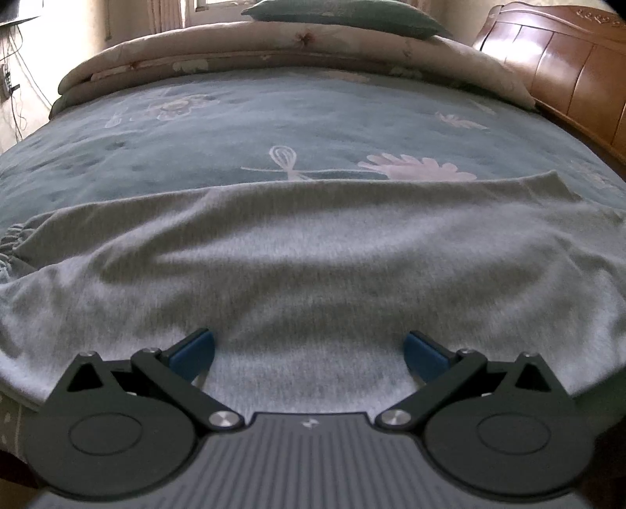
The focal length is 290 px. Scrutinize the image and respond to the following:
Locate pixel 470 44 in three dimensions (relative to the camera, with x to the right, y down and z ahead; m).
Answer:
(1.002, -1.363, 1.209)

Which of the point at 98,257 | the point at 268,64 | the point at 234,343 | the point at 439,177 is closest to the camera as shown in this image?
the point at 234,343

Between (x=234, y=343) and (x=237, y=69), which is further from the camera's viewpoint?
(x=237, y=69)

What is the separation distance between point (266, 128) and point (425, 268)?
0.28 meters

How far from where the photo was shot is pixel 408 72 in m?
0.77

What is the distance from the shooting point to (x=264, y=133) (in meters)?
0.33

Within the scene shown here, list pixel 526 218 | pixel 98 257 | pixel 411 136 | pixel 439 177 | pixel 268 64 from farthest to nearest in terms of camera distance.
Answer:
pixel 268 64
pixel 411 136
pixel 439 177
pixel 526 218
pixel 98 257

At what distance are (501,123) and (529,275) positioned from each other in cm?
54.9

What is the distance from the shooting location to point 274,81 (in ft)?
1.89

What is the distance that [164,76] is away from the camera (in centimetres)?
74.7

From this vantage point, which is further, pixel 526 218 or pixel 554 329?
pixel 526 218

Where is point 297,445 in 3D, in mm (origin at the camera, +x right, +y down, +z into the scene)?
(-2, 37, 51)

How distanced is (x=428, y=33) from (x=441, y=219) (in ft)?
3.15

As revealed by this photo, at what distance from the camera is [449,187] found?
0.783ft

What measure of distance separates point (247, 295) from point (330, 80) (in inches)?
25.44

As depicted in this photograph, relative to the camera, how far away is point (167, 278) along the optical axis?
16.1 centimetres

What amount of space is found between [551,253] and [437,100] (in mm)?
531

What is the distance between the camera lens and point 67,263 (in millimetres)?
165

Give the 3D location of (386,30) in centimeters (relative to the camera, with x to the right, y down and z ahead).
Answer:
(25.4, -77.2, 70.8)

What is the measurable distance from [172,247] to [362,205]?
0.14 meters

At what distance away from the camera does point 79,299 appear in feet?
0.48

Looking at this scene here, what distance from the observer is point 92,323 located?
0.14 meters

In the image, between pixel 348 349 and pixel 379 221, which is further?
pixel 379 221
